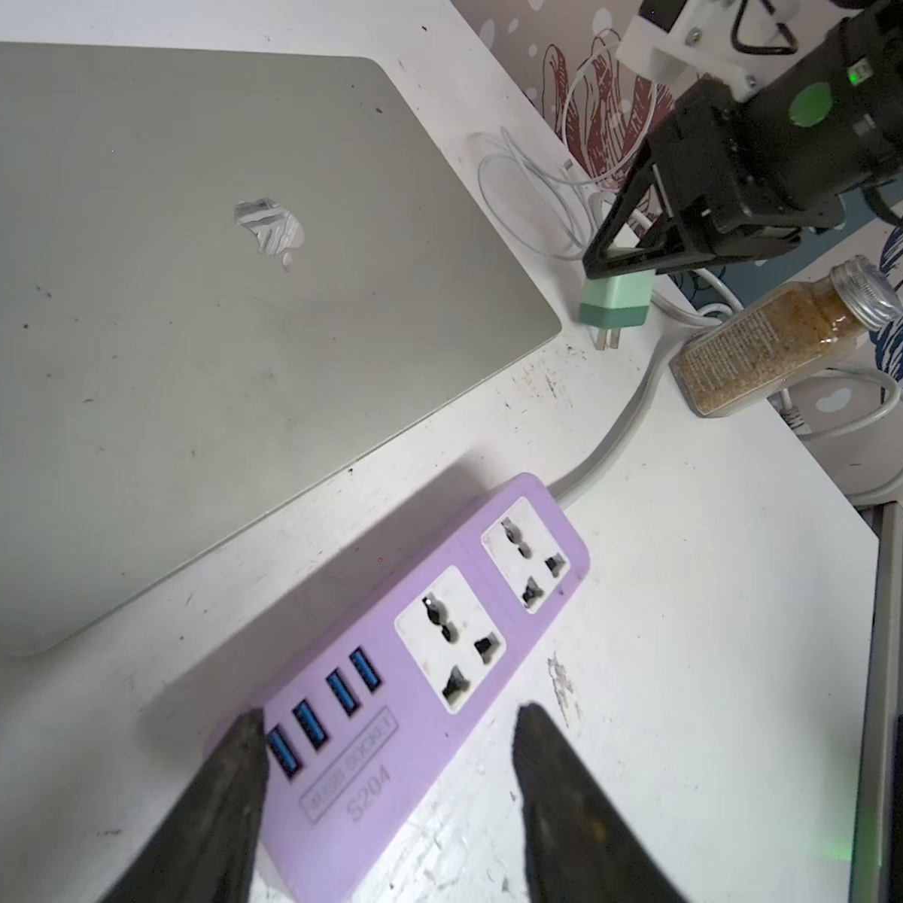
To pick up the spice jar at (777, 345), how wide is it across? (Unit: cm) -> 5.5
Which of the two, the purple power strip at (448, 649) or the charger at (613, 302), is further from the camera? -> charger
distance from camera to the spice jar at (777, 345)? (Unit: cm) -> 31.8
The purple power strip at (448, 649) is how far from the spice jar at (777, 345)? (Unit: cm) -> 29.7
